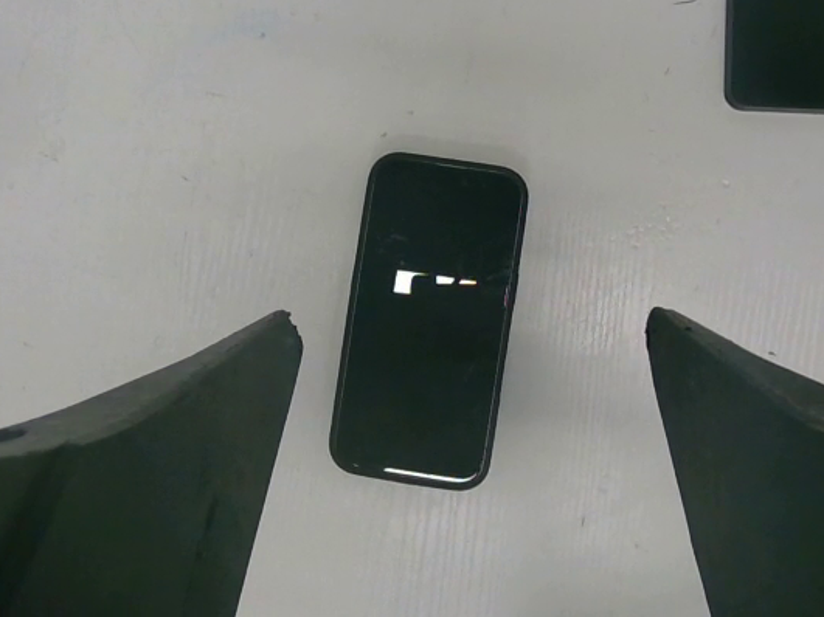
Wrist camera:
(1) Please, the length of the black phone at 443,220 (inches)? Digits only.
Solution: 5.9
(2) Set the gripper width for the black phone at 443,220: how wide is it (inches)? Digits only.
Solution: 2.9
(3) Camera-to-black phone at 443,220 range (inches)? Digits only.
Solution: 11.0
